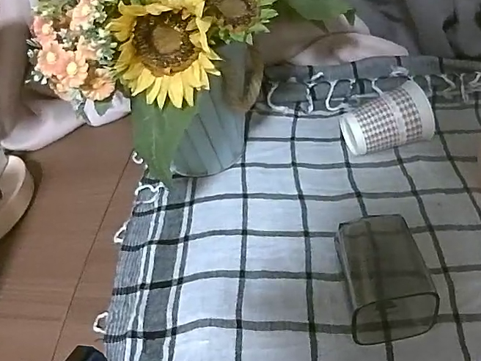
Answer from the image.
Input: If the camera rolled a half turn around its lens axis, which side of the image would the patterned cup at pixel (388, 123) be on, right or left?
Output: Left.
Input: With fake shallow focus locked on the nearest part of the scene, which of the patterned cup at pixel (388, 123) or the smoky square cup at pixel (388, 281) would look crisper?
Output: The smoky square cup.
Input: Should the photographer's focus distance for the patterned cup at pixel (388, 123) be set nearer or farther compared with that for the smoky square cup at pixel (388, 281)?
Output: Farther.
